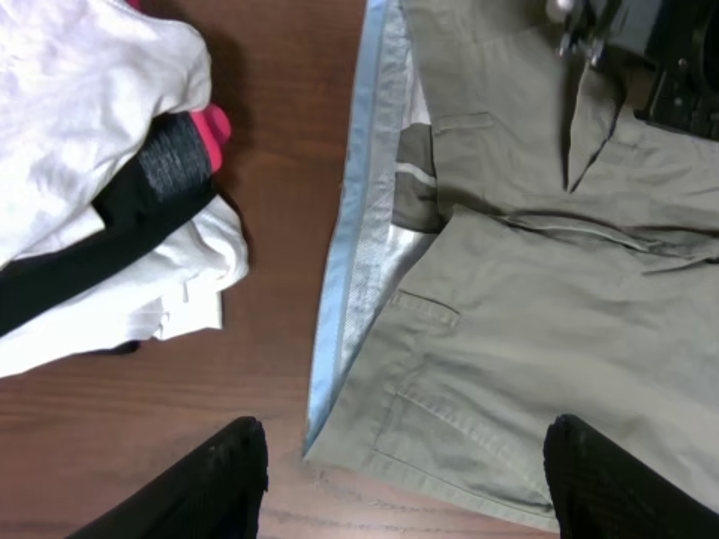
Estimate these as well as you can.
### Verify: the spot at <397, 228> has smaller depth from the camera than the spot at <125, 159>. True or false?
False

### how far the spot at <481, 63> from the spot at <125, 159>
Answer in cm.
They're about 28.1 centimeters apart.

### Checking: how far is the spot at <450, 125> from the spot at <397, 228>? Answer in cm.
Looks like 9.8 centimeters.

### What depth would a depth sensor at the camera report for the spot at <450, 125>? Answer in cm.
Looks like 38.6 centimeters.

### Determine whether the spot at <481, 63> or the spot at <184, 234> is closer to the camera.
It looks like the spot at <184, 234> is nearer.

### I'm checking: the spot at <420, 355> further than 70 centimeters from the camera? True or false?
False

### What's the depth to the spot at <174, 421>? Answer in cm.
About 34.6 centimeters from the camera.

